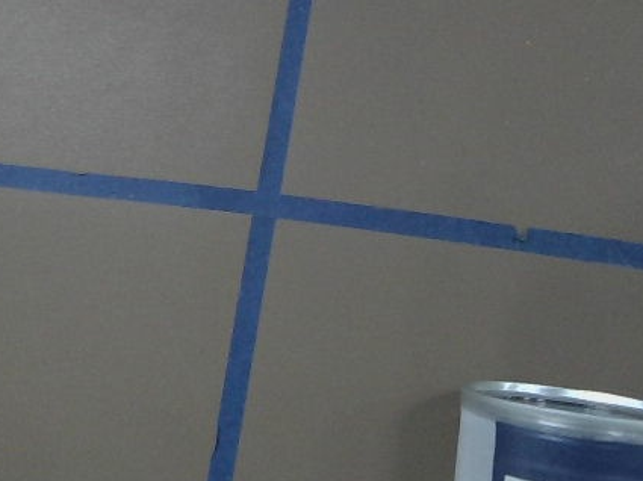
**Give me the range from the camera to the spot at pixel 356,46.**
0.284 m.

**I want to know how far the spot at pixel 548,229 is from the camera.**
0.270 m.

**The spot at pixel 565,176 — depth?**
0.270 m.

